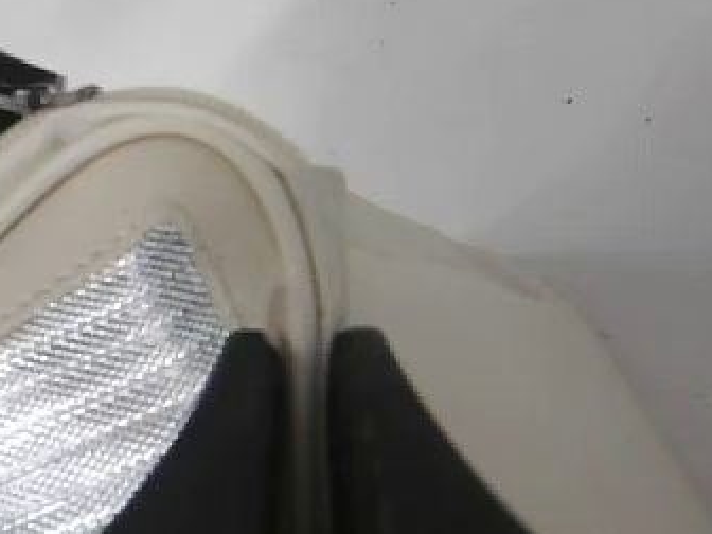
From where the picture was taken, point (380, 20) is about 0.26 m away.
Measured from the camera, point (371, 426) is 0.10 m away.
The distance from the camera to point (600, 117) is 0.22 m.
The estimated depth of point (242, 513) from the camera is 0.08 m.
From the lens, point (306, 32) is about 0.27 m away.
